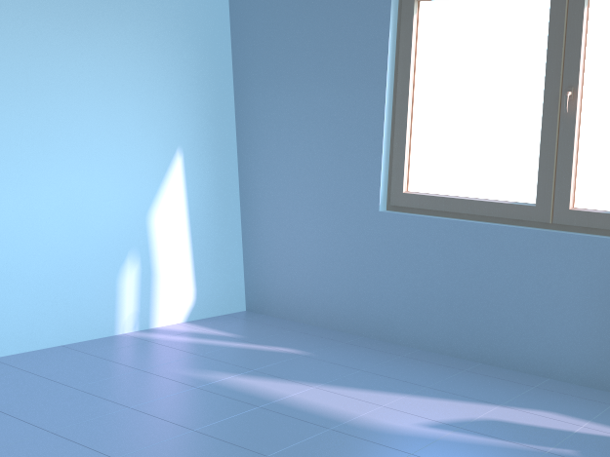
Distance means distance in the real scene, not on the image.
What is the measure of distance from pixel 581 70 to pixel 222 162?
2.15 meters

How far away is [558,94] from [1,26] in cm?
267

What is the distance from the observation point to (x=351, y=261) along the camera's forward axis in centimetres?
489

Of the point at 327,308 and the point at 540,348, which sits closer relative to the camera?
the point at 540,348

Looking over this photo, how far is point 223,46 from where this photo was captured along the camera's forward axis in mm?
5254

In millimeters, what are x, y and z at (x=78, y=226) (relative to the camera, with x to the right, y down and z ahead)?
(-1143, -10, 4336)

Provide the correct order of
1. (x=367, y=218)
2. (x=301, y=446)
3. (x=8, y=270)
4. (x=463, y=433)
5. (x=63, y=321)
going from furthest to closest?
1. (x=367, y=218)
2. (x=63, y=321)
3. (x=8, y=270)
4. (x=463, y=433)
5. (x=301, y=446)

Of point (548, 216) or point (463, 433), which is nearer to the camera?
point (463, 433)

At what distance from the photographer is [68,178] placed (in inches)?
169

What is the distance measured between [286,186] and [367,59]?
0.91m

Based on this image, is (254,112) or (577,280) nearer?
(577,280)

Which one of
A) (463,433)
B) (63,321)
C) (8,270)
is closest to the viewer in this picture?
(463,433)

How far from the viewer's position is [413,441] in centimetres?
330

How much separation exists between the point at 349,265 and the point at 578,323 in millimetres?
1295

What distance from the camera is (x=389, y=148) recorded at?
15.7ft

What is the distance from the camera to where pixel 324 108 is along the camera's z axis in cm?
493

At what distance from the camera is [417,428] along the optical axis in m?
3.45

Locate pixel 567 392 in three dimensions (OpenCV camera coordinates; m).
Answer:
(1.20, 0.75, 4.06)

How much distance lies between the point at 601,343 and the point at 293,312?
5.88ft

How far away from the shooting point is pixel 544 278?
4242 millimetres

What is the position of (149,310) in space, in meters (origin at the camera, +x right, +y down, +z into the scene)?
(-0.85, 0.45, 4.76)

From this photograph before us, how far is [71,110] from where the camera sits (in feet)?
14.1

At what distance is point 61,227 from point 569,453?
2.53 meters
